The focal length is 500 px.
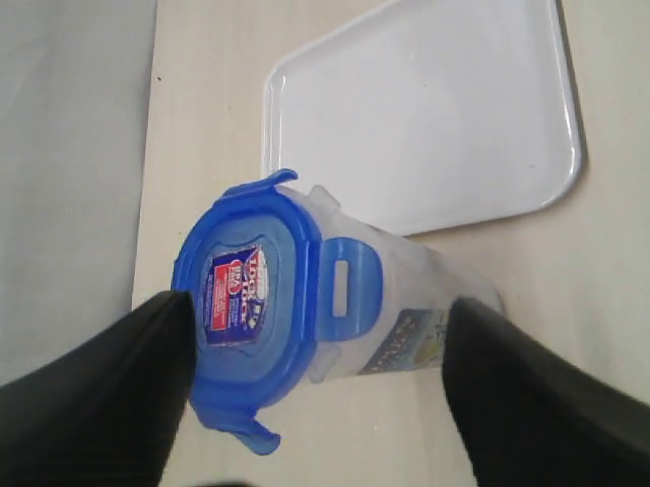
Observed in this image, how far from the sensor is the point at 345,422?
1.170ft

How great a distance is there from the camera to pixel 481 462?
10.2 centimetres

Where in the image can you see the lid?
[249,323]

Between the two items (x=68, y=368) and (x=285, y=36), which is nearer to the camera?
(x=68, y=368)

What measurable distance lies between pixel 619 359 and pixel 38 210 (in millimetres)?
542

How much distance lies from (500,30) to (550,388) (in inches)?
12.15

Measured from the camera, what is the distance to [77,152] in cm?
58.6

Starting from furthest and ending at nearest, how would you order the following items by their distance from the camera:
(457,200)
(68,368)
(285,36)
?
(285,36) → (457,200) → (68,368)

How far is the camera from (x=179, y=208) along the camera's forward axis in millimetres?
563

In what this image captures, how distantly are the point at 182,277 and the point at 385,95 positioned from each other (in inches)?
9.73

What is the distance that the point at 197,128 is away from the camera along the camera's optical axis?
0.571 meters

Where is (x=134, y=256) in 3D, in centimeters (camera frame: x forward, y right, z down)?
(60.8, -22.8, 4.3)

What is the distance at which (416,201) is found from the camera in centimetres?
35.2

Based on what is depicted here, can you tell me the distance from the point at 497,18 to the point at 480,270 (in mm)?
170

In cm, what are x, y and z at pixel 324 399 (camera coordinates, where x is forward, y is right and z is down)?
(37.3, 0.1, 13.3)

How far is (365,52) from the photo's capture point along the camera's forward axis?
1.358 ft

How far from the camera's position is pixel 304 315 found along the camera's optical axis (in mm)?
157

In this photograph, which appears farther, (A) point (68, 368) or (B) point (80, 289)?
(B) point (80, 289)
